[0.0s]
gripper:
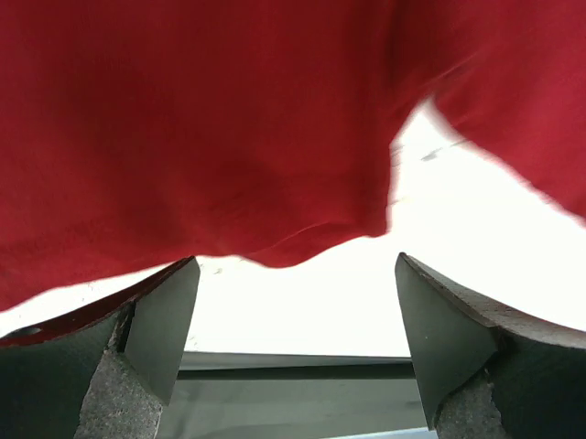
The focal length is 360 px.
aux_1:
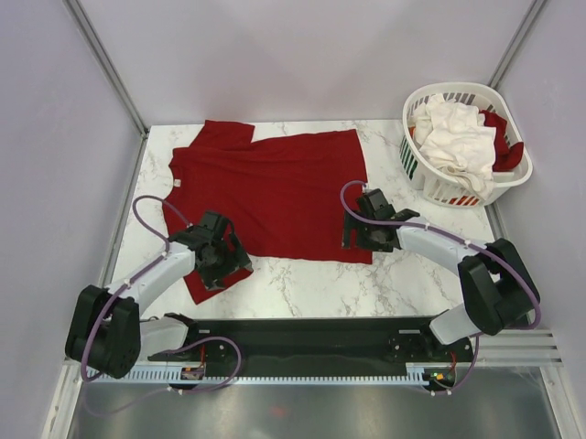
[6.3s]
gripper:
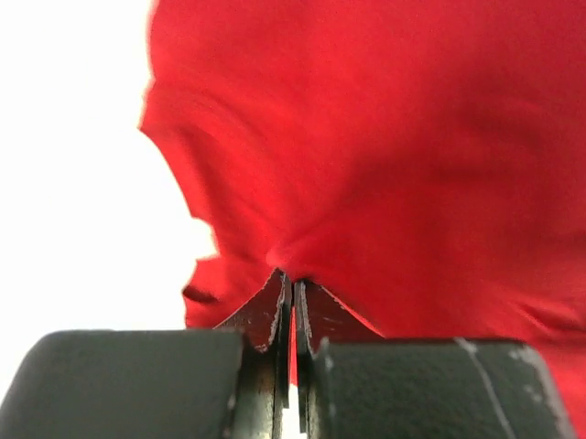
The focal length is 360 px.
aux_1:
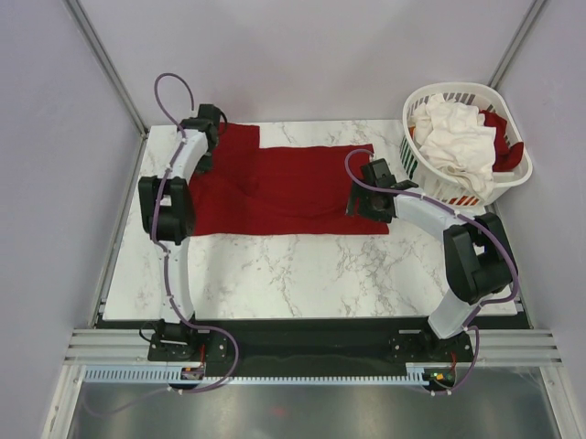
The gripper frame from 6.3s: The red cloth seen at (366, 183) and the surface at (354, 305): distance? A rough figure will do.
Roughly 7 centimeters
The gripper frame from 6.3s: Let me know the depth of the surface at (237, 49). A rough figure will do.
Roughly 18 centimeters
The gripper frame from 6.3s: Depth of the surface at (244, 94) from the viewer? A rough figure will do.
Roughly 19 centimeters
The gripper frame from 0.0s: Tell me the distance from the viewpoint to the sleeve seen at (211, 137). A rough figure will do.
Roughly 12 centimeters
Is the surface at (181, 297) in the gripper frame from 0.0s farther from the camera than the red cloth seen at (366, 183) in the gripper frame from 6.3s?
No
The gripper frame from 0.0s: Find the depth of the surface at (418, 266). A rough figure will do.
Roughly 13 centimeters
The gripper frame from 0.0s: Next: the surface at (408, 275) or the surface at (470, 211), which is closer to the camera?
The surface at (408, 275)
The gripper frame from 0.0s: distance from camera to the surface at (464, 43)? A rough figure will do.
Roughly 12 centimeters
